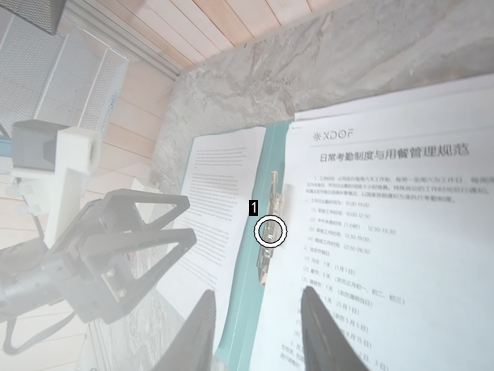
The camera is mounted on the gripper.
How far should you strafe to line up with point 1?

2.2 cm right

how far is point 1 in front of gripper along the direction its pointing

~14.1 cm

